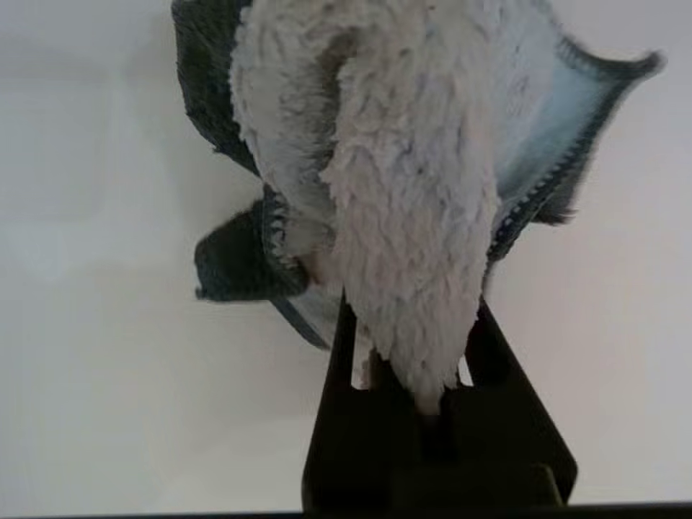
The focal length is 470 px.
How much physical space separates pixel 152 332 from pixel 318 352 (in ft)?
0.17

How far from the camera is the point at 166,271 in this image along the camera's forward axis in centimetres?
13.7

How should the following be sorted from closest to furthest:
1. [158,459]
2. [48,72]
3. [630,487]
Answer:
[48,72], [158,459], [630,487]

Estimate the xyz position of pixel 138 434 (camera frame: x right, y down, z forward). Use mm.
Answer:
(-66, 56, 149)

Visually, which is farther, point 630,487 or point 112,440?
point 630,487

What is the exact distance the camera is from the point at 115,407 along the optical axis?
0.477 feet

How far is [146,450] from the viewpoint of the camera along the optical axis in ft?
0.49

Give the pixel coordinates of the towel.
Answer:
(404,217)

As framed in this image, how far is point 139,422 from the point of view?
0.15 meters

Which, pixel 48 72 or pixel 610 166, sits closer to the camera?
pixel 48 72

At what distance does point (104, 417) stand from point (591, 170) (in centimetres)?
17.7

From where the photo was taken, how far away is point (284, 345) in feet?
0.49

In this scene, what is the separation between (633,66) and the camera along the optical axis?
14.6 centimetres

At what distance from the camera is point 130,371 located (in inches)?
5.63

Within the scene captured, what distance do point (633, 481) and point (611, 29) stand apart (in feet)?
0.60

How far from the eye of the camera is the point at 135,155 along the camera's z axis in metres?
0.13

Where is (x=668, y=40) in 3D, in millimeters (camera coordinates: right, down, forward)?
(106, -72, 145)

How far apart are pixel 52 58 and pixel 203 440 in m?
0.12
